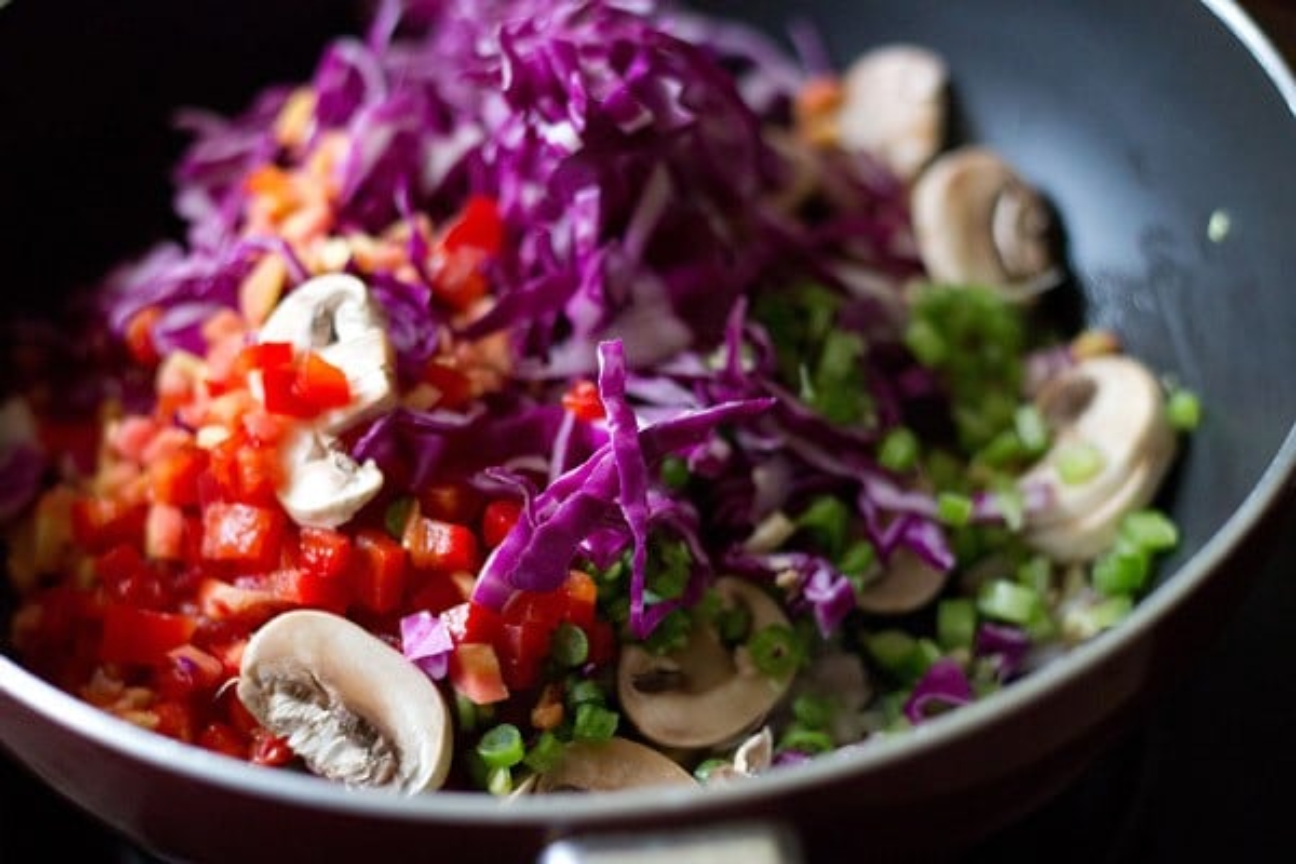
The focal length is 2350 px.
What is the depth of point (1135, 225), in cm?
47.4
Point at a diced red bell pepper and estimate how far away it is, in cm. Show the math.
Pixel: (143, 633)
Endpoints: (104, 638), (197, 625)
Size in pixels = sqrt((197 - 104)**2 + (638 - 625)**2) = 94 px
Physical size ~ 1.6 cm
Depth = focal length * physical size / size in pixels = 2350 * 1.6 / 94 = 40.0 cm
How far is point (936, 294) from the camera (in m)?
0.48
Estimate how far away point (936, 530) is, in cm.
43.8
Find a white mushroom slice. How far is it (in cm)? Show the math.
Pixel: (346, 703)
Endpoints: (249, 640), (448, 770)
Size in pixels = sqrt((448 - 249)**2 + (770 - 640)**2) = 238 px
Physical size ~ 3.9 cm
Depth = focal length * physical size / size in pixels = 2350 * 3.9 / 238 = 38.5 cm
